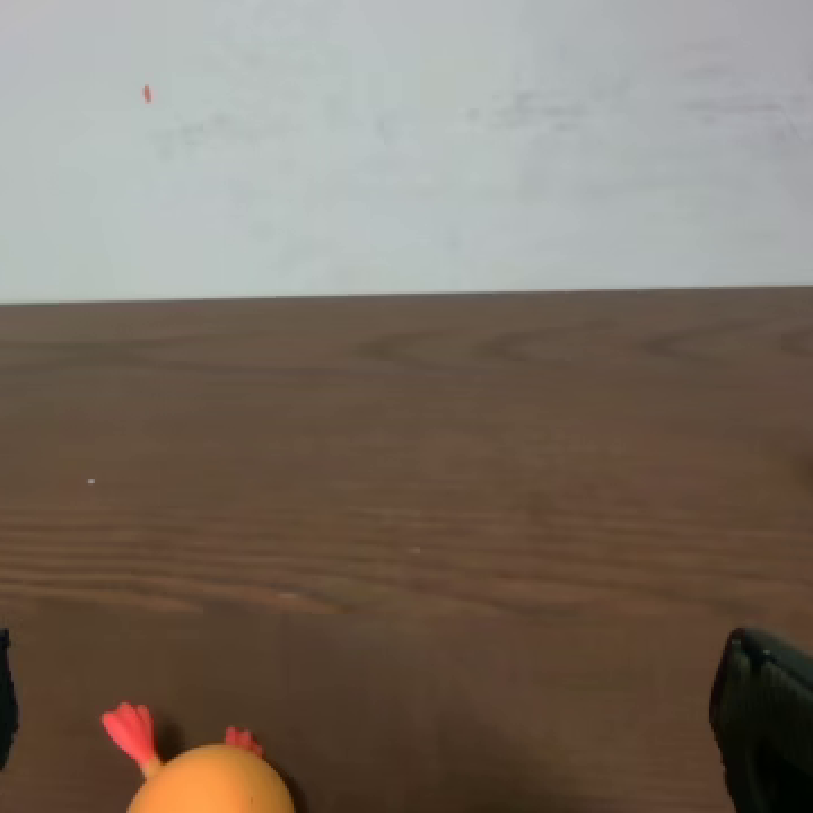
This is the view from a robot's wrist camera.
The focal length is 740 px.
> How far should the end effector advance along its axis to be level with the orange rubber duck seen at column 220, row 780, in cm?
roughly 7.4 cm
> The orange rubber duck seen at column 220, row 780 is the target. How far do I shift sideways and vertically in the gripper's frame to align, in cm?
3.8 cm to the left; 12.0 cm down
